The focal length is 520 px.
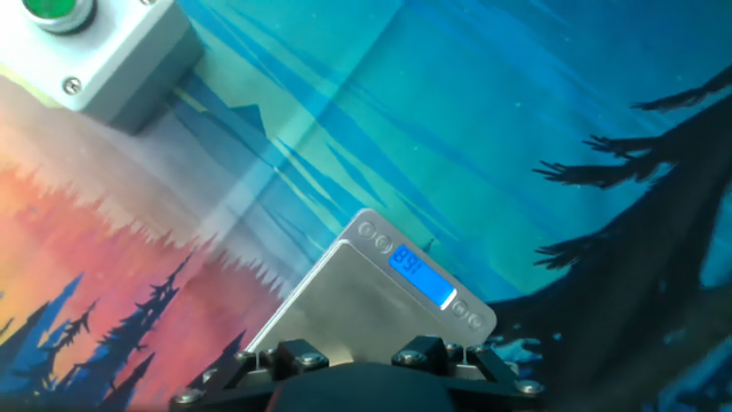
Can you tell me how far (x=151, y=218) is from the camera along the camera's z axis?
29.3 centimetres

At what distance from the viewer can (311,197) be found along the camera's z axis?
302 millimetres

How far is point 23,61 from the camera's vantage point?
0.221 meters

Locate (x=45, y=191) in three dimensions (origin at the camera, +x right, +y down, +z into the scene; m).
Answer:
(-0.180, -0.005, 0.288)

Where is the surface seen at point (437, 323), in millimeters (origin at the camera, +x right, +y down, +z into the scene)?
(39, 70, 295)

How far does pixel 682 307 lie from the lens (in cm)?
32.3

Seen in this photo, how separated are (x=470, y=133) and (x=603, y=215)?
9.7 centimetres

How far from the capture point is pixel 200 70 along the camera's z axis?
0.299 metres

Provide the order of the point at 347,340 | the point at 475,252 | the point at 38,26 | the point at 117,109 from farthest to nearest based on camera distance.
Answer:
1. the point at 475,252
2. the point at 347,340
3. the point at 117,109
4. the point at 38,26

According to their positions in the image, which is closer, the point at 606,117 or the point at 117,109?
the point at 117,109

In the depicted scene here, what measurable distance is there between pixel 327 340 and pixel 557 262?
0.146 m

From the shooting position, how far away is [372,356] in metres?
0.291

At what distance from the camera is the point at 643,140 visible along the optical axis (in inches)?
12.80

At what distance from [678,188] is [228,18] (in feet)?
0.965

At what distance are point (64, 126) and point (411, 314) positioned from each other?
0.221 meters

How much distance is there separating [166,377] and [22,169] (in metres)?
0.140

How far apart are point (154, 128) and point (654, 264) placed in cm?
31.1

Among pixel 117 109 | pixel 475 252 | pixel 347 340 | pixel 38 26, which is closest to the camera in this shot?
pixel 38 26

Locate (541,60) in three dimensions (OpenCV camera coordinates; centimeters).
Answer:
(10.6, -8.7, 32.1)

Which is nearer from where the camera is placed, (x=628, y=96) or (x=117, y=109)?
(x=117, y=109)

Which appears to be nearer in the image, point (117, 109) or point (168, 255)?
point (117, 109)

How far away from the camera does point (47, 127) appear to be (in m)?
0.289

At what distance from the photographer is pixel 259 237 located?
298 millimetres
